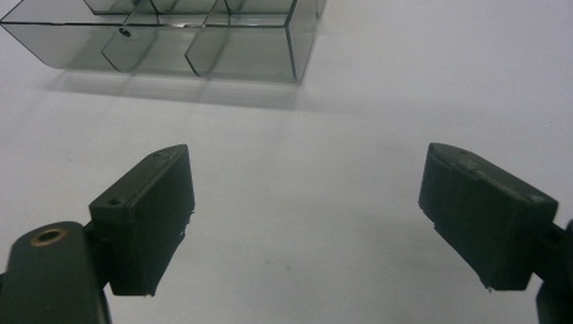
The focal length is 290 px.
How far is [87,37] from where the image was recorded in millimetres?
165

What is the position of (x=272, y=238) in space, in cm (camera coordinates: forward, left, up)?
(12.9, 0.6, -3.4)

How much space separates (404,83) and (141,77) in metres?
0.168

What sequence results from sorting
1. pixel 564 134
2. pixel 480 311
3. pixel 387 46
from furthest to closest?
pixel 387 46 > pixel 564 134 > pixel 480 311

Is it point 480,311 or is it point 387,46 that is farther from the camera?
point 387,46

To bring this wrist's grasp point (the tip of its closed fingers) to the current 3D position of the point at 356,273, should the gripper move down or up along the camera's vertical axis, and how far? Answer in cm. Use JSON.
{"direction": "down", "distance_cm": 3.8}

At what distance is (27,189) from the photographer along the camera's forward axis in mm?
164

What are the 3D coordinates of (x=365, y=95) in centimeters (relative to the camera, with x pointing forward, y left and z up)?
(16.1, -4.4, 3.7)

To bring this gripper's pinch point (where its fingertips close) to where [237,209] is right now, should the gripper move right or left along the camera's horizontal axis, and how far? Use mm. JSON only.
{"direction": "left", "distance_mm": 32}

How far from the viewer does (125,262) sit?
0.064 metres

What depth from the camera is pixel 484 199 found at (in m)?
0.071

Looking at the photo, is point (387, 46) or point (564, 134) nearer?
point (564, 134)

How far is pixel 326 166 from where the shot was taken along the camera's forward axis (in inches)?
5.62

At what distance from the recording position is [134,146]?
0.167 metres

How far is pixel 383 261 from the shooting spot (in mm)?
117

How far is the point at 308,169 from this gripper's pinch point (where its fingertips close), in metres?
0.031

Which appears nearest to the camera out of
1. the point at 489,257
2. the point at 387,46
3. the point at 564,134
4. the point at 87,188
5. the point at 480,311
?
the point at 489,257

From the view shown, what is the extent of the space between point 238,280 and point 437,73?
14.8 cm

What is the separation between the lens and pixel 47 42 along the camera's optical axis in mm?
178

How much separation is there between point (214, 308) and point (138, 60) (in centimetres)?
14.8

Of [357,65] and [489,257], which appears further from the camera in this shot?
[357,65]

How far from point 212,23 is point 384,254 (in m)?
0.187

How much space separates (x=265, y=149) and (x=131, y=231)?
96mm

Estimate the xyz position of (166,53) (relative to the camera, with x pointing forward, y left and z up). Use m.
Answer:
(0.167, 0.068, 0.062)

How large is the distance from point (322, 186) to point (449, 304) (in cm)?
6.6

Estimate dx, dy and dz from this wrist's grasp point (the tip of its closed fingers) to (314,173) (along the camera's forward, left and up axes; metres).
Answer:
(0.029, -0.005, 0.001)

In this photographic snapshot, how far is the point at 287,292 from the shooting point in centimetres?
11.7
